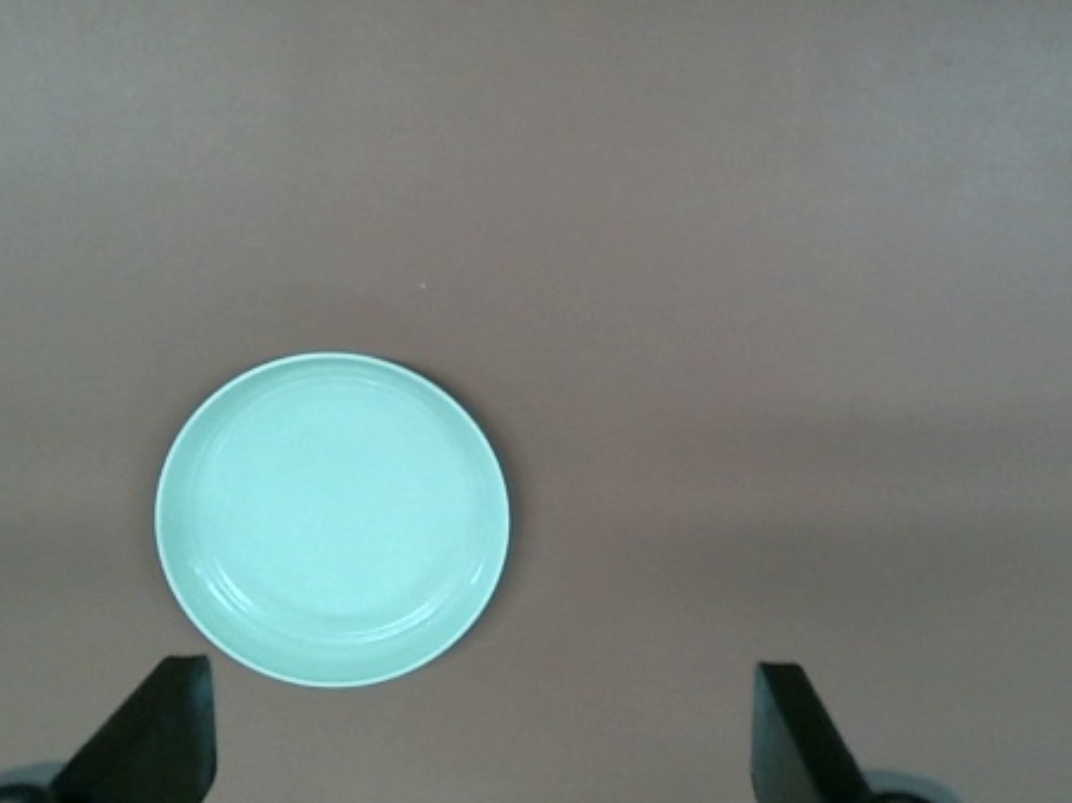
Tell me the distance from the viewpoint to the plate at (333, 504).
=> 54.4 cm.
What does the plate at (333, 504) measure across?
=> 19.9 cm.
